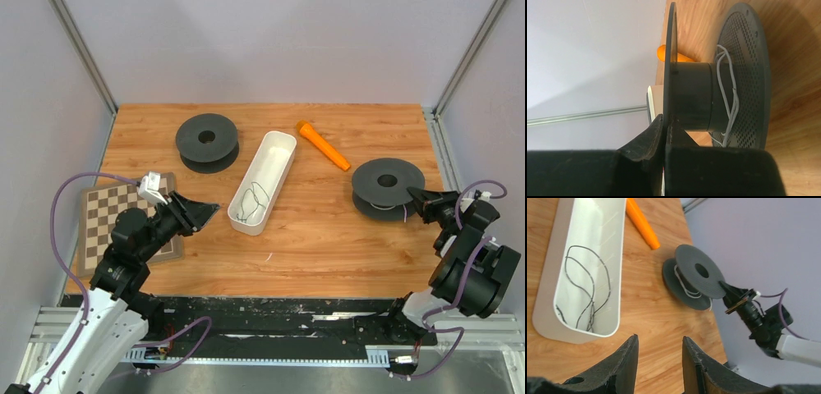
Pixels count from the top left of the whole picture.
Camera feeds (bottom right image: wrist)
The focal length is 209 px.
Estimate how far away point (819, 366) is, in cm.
49.1
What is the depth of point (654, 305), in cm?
54.1
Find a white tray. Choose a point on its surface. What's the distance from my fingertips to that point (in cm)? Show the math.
Where the fingertips would meet: pixel (660, 340), depth ≈ 14.9 cm
White tray: pixel (545, 290), depth ≈ 28.7 cm
Ahead = object depth − fingertip depth = 28.7 − 14.9 = 13.8 cm
Right of the fingertips ≈ -16.0 cm
Down from the fingertips ≈ -5.3 cm
Straight-line distance = √(ahead² + right² + down²) = √(13.8² + (-16.0)² + (-5.3)²) = 21.8 cm
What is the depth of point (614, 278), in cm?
36.1
